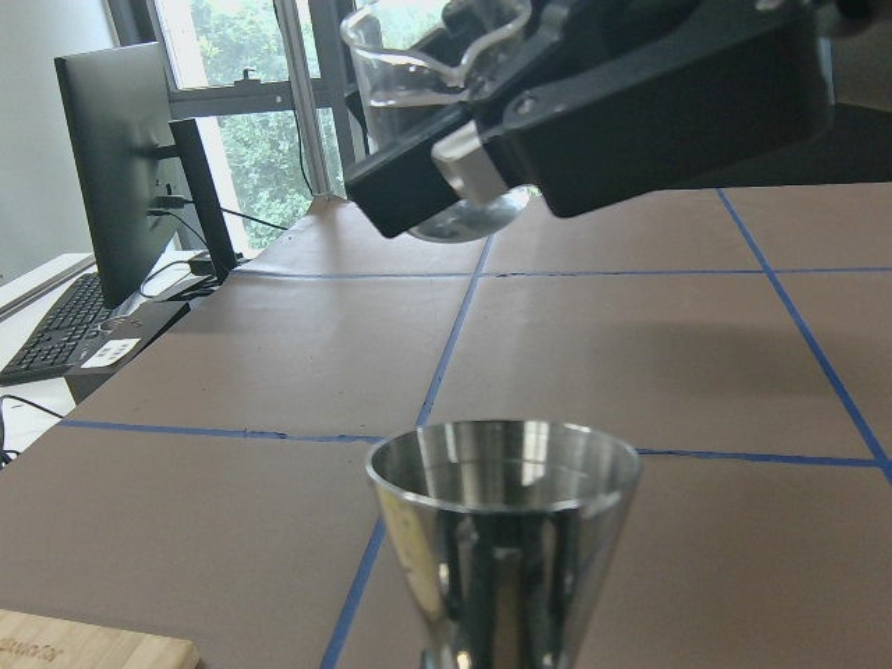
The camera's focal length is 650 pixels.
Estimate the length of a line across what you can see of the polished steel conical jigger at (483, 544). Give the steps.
Actual size ≈ 6.6 cm
Edge pixels: (393, 544), (613, 544)
Size in the image = 613 - 393 = 220 px
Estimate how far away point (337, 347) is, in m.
0.793
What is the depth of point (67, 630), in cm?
43.3
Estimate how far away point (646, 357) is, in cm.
70.7
